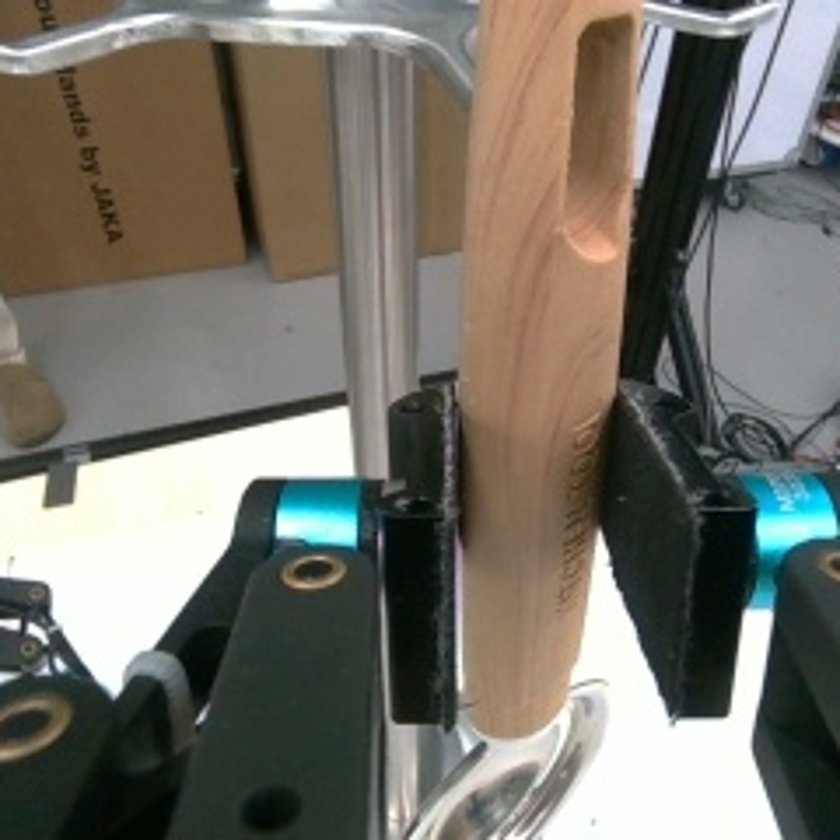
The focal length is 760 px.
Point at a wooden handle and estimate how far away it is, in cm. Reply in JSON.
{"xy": [554, 68], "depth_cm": 7.5}
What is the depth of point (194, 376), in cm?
159.1
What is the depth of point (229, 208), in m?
1.794
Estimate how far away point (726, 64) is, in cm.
110.1
